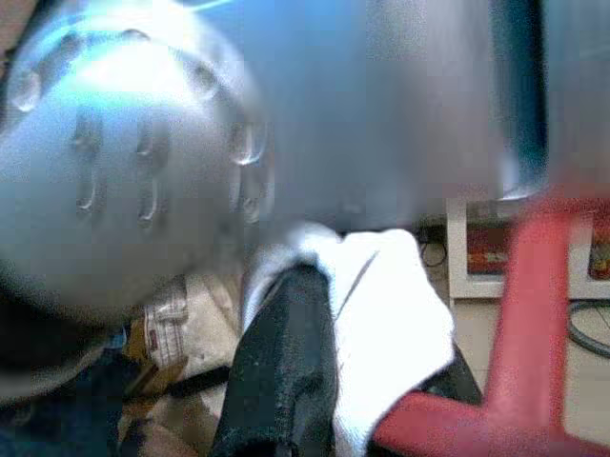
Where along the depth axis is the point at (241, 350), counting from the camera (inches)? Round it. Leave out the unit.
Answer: 3
